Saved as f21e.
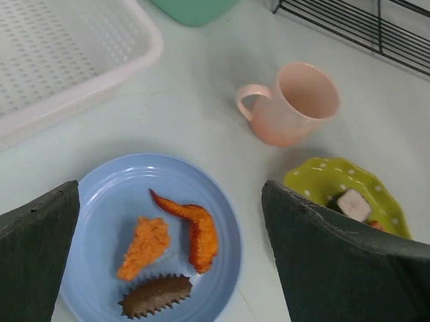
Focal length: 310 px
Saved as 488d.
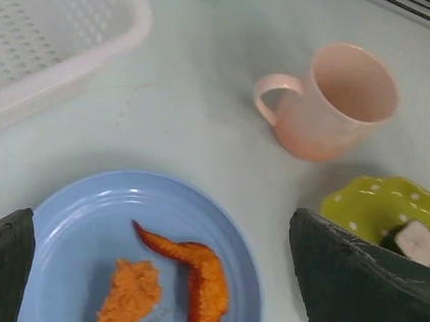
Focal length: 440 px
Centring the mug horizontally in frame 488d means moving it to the left.
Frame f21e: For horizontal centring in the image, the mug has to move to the left.
